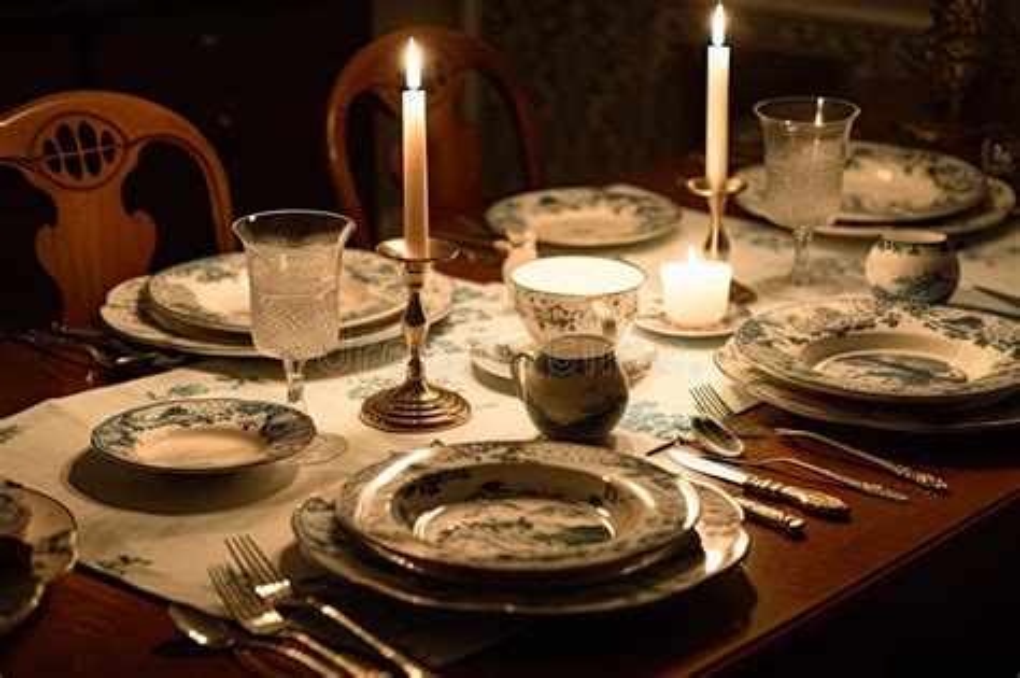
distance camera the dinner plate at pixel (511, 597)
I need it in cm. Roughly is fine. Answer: 153 centimetres
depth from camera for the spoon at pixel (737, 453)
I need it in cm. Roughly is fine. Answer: 177 centimetres
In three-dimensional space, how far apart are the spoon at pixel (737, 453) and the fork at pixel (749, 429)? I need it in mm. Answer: 46 millimetres
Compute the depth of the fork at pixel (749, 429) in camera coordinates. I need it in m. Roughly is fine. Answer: 1.81 metres
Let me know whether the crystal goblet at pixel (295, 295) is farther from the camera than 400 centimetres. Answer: no
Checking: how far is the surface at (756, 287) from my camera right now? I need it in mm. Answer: 2132 millimetres
